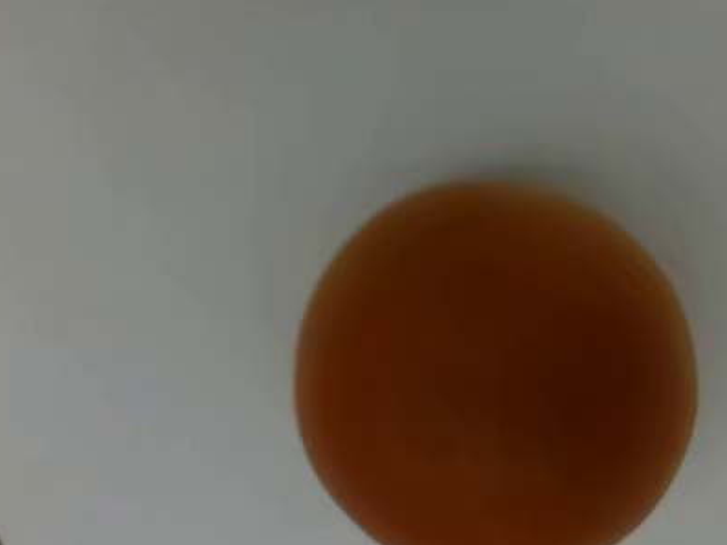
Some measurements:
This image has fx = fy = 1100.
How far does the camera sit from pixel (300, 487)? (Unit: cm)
21.5
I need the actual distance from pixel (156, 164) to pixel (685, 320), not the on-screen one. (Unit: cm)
10.3
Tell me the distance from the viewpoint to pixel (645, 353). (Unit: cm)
18.0
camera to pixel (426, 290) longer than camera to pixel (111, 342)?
no
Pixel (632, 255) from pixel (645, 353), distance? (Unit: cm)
2.0
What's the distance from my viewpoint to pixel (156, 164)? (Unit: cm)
21.3
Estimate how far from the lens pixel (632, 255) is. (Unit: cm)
19.1
